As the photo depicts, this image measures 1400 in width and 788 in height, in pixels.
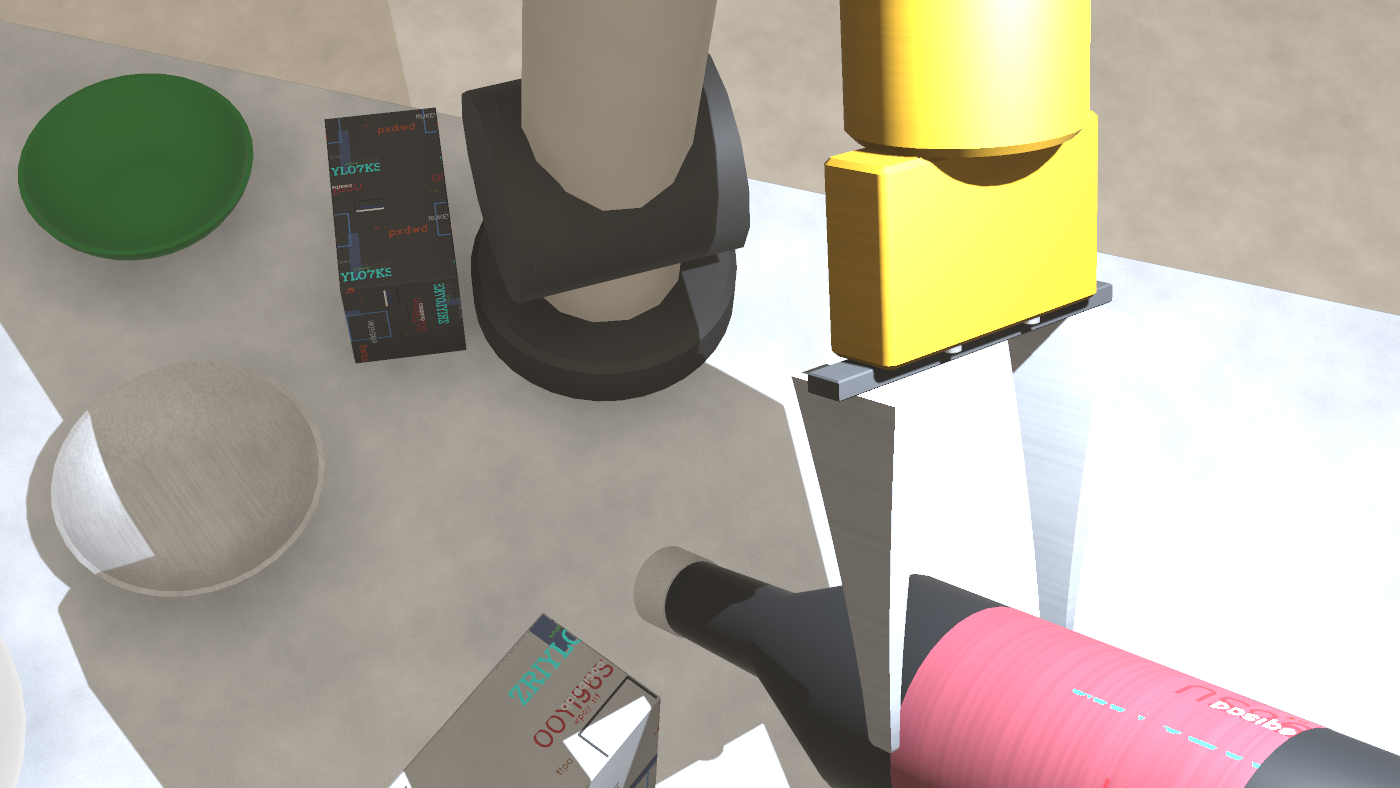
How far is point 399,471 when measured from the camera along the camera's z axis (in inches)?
39.28

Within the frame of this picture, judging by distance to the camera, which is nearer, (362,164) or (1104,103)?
(362,164)

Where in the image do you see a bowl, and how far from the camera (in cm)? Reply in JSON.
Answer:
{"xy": [136, 166], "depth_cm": 109.0}

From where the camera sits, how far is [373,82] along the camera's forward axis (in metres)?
2.183

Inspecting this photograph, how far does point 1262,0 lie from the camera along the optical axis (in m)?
2.304

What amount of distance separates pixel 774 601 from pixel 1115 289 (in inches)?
19.33

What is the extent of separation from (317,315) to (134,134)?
164mm

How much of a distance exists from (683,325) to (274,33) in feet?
4.438

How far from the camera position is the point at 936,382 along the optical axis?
1.040 m

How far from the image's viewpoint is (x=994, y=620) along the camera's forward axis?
0.579 meters

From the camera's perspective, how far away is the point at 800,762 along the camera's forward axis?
92.3 centimetres

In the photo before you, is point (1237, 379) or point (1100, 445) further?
point (1237, 379)

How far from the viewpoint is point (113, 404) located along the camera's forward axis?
98.5 centimetres

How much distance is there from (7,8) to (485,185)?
1476mm

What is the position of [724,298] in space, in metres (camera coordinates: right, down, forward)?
(0.013, -0.051, 1.022)

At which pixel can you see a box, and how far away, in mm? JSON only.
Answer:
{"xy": [394, 235], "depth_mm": 991}

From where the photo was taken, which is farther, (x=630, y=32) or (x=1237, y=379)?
(x=1237, y=379)

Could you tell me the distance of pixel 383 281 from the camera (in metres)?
0.976

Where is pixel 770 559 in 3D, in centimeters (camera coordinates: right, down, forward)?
(3.6, 8.5, 97.9)
